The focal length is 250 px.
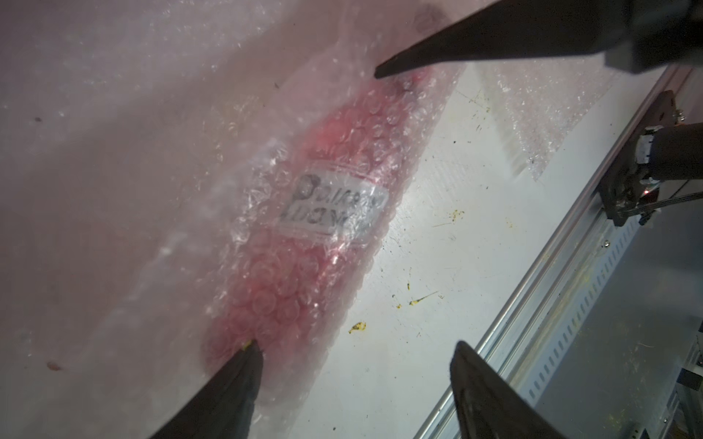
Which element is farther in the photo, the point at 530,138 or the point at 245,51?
the point at 530,138

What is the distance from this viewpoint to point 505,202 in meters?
0.234

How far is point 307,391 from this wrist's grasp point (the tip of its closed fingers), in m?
0.102

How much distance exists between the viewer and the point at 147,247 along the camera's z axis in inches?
4.95

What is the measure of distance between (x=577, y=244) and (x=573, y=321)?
8.9 centimetres

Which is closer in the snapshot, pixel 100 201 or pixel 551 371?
pixel 100 201

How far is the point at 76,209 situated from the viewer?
11.4cm

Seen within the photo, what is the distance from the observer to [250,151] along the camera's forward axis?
14.1 centimetres

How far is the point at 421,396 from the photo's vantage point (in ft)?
0.699

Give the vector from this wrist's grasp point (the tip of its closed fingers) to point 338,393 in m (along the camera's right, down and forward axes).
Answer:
(-0.010, 0.071, 0.085)

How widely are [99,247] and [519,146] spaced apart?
31.3cm

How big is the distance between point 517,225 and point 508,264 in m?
0.037

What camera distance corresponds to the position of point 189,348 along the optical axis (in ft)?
0.453

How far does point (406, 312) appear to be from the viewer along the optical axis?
0.650 ft

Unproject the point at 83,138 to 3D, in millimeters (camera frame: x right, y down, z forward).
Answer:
(-123, -34, 112)

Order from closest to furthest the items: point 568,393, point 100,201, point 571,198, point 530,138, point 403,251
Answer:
point 100,201, point 403,251, point 530,138, point 571,198, point 568,393

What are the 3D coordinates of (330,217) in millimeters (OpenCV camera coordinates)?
(-10, 1, 115)

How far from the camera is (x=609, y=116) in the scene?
0.964 feet

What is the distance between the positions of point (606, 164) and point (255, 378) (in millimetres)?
424

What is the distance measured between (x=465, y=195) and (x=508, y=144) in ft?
0.219

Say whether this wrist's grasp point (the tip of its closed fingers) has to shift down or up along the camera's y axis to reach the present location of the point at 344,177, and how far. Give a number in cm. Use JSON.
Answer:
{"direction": "up", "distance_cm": 6.8}

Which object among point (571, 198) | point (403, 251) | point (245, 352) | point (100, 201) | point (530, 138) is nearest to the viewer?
point (245, 352)

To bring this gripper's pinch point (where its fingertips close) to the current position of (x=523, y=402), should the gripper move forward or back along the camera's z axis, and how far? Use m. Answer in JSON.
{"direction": "back", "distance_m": 0.029}

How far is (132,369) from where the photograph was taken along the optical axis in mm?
129

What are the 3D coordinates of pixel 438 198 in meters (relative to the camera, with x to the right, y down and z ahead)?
(0.070, -0.013, 0.200)

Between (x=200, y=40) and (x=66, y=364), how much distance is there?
16.3 centimetres

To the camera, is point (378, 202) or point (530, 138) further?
point (530, 138)
